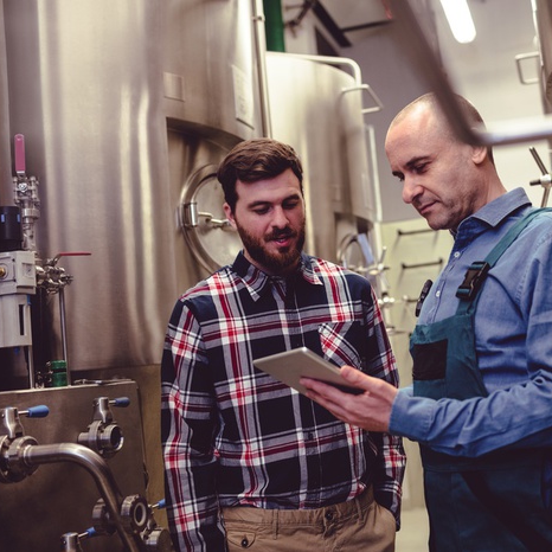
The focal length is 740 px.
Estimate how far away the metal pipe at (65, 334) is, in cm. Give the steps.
Opposite edges: (61, 286), (67, 383)
True size ≈ 24.6 cm
Size in pixels = √((67 − 61)² + (383 − 286)²) = 97 px
Distance from the camera = focal length × true size ÷ size in pixels = 740 × 24.6 ÷ 97 = 187.7 cm
